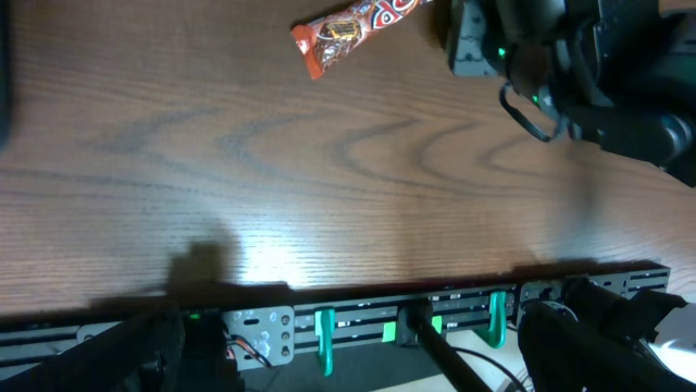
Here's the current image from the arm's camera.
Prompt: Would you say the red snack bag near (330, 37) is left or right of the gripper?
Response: Left, that's it.

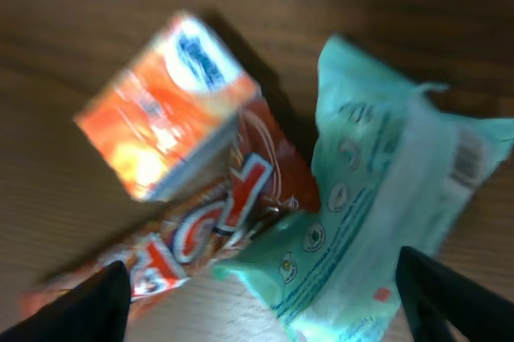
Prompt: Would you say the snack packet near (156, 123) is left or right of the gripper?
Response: Left, that's it.

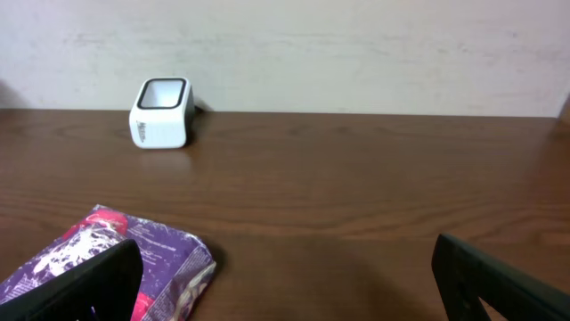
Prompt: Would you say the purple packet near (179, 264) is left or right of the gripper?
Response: Left, that's it.

